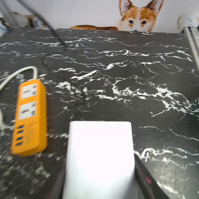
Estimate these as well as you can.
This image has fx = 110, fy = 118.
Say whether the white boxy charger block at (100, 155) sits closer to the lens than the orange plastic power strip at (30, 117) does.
yes
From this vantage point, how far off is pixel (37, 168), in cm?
21.5 centimetres
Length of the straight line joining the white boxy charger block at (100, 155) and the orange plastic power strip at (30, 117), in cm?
21.4 centimetres
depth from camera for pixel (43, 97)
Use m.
0.279 metres
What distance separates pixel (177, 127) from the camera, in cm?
23.2 centimetres
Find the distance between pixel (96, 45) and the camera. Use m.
0.381 metres
